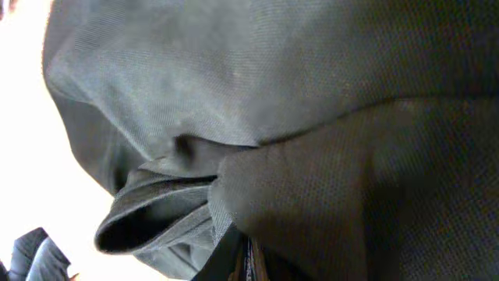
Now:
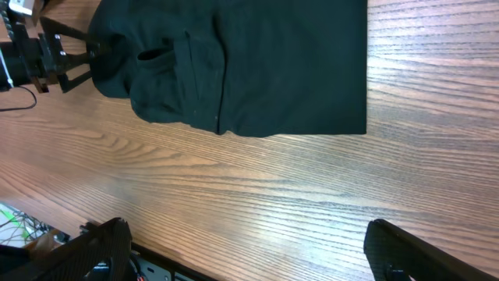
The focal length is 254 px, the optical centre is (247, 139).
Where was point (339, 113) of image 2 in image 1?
out of view
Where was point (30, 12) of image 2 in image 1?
out of view
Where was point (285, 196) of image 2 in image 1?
out of view
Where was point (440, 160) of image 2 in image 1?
out of view
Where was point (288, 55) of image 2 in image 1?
out of view
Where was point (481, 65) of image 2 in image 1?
out of view
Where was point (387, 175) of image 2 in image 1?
out of view
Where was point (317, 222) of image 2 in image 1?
out of view
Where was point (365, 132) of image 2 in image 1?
out of view
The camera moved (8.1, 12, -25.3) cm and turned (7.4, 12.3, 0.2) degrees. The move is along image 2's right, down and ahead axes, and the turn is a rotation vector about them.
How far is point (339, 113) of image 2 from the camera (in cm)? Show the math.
Same point in image 1: out of view, so can't triangulate
Estimated depth ≈ 29.0 cm
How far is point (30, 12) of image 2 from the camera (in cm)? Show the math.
Same point in image 1: out of view, so can't triangulate
Estimated depth ≈ 33.8 cm
